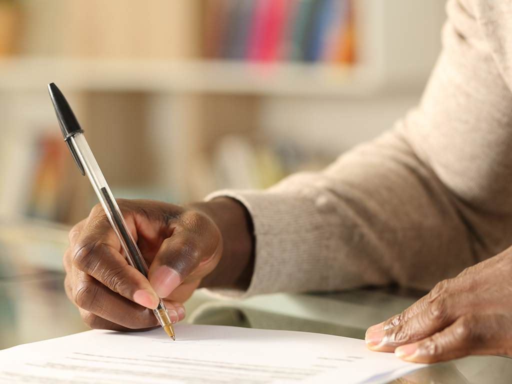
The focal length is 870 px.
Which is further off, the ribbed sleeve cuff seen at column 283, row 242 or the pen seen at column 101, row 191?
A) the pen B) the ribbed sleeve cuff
B) the ribbed sleeve cuff
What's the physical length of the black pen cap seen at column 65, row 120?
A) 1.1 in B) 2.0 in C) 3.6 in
B) 2.0 in
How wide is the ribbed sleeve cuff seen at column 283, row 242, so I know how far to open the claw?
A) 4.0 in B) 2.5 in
B) 2.5 in
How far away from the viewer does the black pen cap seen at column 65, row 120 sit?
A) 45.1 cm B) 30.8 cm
A) 45.1 cm
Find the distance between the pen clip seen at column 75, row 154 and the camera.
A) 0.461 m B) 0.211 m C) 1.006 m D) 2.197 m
A) 0.461 m
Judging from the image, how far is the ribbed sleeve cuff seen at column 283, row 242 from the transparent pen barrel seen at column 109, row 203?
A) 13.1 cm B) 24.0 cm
A) 13.1 cm
